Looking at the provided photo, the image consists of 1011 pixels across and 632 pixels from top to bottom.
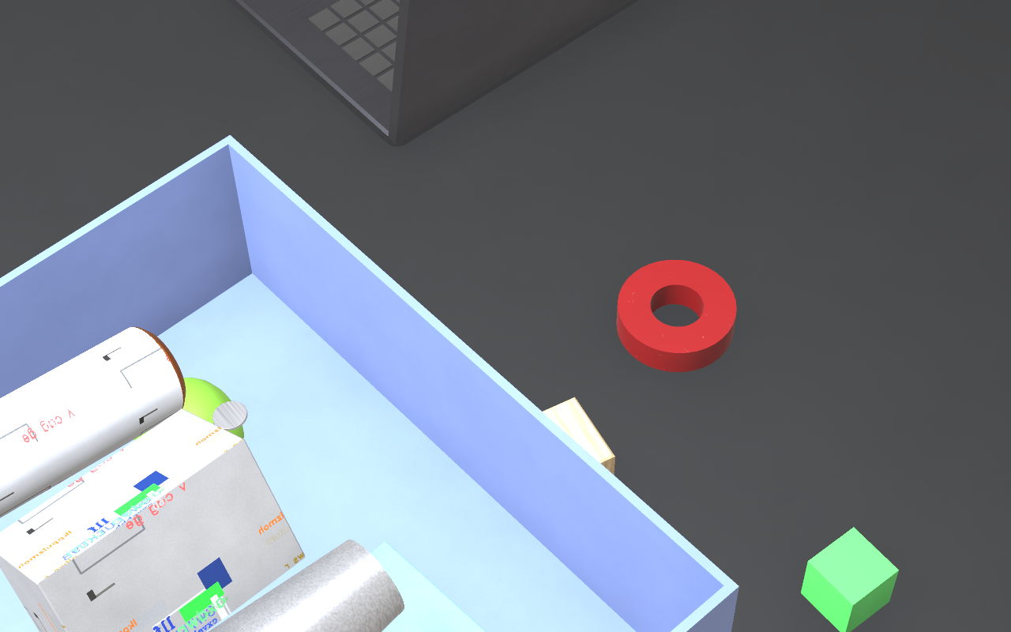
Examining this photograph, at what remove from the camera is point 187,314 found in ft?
3.779

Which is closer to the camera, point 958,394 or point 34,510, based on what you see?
point 34,510

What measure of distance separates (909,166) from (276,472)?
457 millimetres

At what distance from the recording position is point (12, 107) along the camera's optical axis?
4.156 feet

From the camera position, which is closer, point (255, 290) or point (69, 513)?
point (69, 513)

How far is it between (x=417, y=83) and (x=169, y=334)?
22.0 centimetres

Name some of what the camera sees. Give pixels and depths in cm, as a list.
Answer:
- coin [230,415]: 103.5 cm
- block [849,581]: 100.0 cm

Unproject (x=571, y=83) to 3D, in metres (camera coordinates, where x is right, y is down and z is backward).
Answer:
(0.044, -0.157, -1.275)

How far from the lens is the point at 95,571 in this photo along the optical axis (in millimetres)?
891

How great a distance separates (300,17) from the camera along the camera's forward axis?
4.262 ft

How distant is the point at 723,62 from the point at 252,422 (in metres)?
0.418

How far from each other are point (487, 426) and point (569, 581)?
0.323 feet

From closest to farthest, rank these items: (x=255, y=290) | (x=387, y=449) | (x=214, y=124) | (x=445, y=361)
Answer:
(x=445, y=361), (x=387, y=449), (x=255, y=290), (x=214, y=124)

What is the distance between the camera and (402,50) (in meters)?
1.147

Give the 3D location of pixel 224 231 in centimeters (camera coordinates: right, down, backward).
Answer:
(-16.7, -5.0, -112.8)

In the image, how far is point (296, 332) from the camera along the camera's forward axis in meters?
1.144

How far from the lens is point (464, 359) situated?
3.253 ft

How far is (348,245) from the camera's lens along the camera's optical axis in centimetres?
103.3
